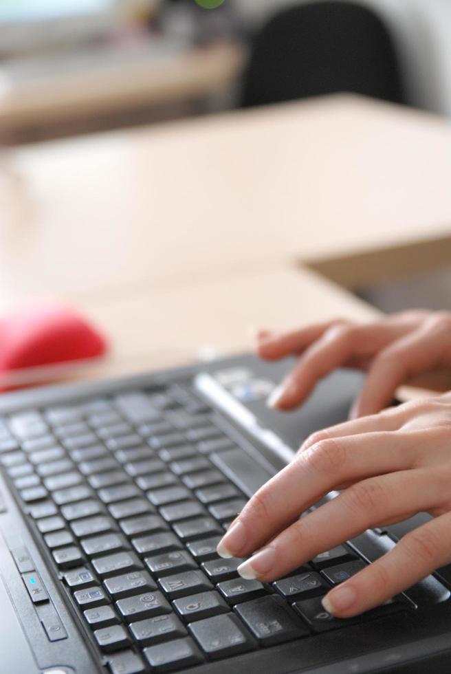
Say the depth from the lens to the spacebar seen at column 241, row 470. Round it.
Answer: ~69 cm
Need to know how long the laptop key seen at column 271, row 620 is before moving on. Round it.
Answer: ~3 cm
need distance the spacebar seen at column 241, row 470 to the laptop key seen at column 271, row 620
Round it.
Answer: ~13 cm
